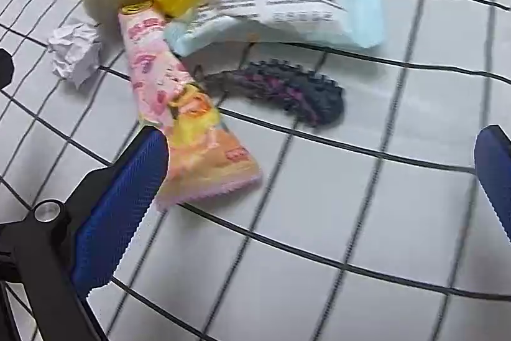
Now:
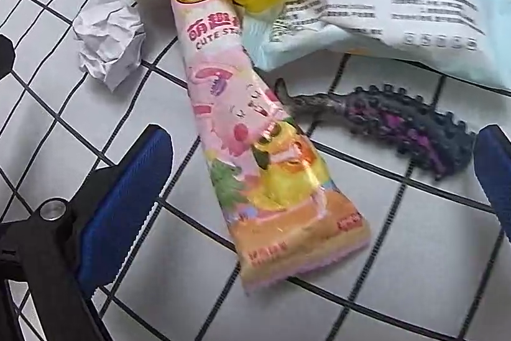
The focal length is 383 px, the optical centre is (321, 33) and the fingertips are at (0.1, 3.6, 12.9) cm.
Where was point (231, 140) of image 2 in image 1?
[155, 104]
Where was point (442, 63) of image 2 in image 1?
[307, 34]
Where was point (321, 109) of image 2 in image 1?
[223, 81]
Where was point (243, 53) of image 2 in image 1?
[164, 42]
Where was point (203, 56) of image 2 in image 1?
[138, 48]
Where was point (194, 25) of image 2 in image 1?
[132, 28]
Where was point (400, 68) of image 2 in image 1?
[292, 50]
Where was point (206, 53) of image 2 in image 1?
[140, 46]
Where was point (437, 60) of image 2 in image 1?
[302, 32]
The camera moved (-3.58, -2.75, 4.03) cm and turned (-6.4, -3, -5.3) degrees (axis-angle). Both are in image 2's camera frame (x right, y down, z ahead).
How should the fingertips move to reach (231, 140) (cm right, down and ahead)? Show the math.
Same point in image 1: (155, 104)
Lens distortion: large, but it mostly cancels out here
Corrected for the turn = (155, 104) rotated by (6.4, 3, 5.3) degrees = (176, 45)
Disparity in y = 45 - 140 = -95 px
Pixels from centre = 45 - 33 = 12 px
Depth = (focal length * move down - pixels from centre * move ahead) / disparity = (383 * (-2.75) - 12 * 4.03) / (-95) = (-1053.25 - 48.36) / (-95) = -1101.61 / (-95) = 11.6 cm
Right of the camera ≈ -2.9 cm
Down from the camera ≈ 3.4 cm
From the fingertips = (right, down, depth) - fingertips = (-2.9, 3.4, 11.6) - (0.1, 3.6, 12.9) = (-3.0, -0.2, -1.3) cm
Would the fingertips close on that exact spot? maybe
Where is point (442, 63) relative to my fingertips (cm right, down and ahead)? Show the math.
Same point in image 1: (307, 34)
Lens distortion: small
Corrected for the turn = (307, 34) rotated by (6.4, 3, 5.3) degrees = (329, -9)
Disparity in x = 329 - 442 = -113 px
Pixels from centre = 329 - 321 = 8 px
Depth = (focal length * move right - pixels from centre * move ahead) / disparity = (383 * (-3.58) - 8 * 4.03) / (-113) = (-1371.14 - 32.24) / (-113) = -1403.38 / (-113) = 12.4 cm
Right of the camera ≈ 4.1 cm
Down from the camera ≈ 1.0 cm
From the fingertips = (right, down, depth) - fingertips = (4.1, 1.0, 12.4) - (0.1, 3.6, 12.9) = (4.0, -2.6, -0.5) cm
Would the fingertips close on that exact spot? no
